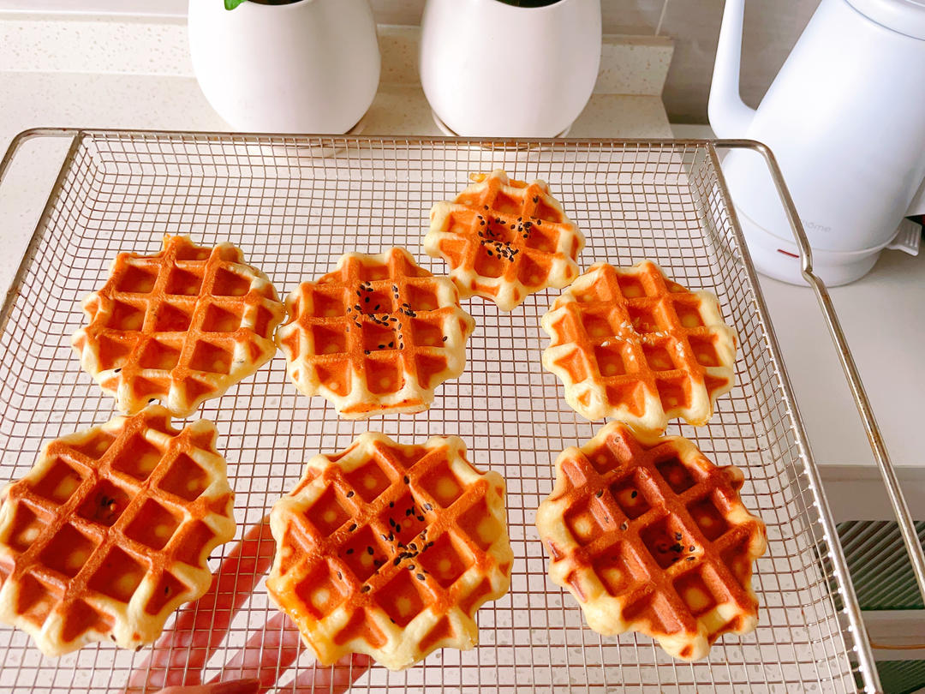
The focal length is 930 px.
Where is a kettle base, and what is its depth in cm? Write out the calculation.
Pixel: (790, 264)
Edges: (748, 245), (868, 271)
Apparent span = sqrt((868 - 748)^2 + (271 - 245)^2) = 123 px
Actual span ≈ 12.0 cm
Distance from the camera = focal length * actual span / apparent span = 930 * 12.0 / 123 = 90.7 cm
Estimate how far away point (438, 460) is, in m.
0.720
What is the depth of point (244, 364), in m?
0.766
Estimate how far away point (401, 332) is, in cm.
77.1
